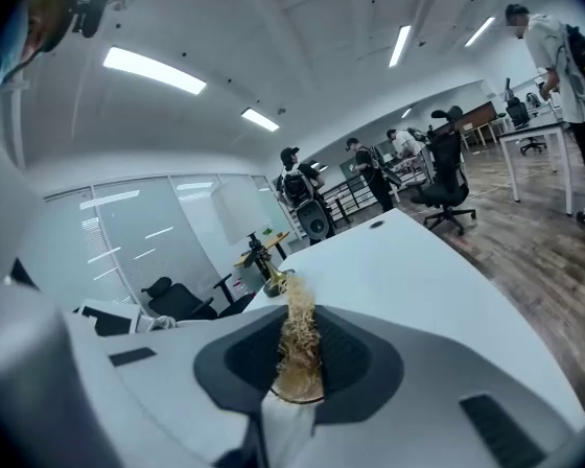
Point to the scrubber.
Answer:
[300,345]

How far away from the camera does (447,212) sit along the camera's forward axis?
4.177 ft

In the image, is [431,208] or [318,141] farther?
[318,141]

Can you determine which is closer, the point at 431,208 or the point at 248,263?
the point at 248,263

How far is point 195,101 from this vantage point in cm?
215.2

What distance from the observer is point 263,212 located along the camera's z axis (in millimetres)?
508

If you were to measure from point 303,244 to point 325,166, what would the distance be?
3.022m

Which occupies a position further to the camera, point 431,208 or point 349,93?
point 349,93

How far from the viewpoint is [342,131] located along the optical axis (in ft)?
12.571

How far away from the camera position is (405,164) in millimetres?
2749

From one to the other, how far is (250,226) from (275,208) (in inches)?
160.74

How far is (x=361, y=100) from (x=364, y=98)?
3.57 inches

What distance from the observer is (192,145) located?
8.841 ft

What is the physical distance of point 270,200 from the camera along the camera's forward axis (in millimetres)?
4394

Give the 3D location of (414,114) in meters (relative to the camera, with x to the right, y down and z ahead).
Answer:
(4.518, -4.564, 4.038)

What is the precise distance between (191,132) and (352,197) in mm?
4432

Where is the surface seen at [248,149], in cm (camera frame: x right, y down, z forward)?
(-136.5, -251.3, 434.0)

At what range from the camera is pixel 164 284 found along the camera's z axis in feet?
4.380
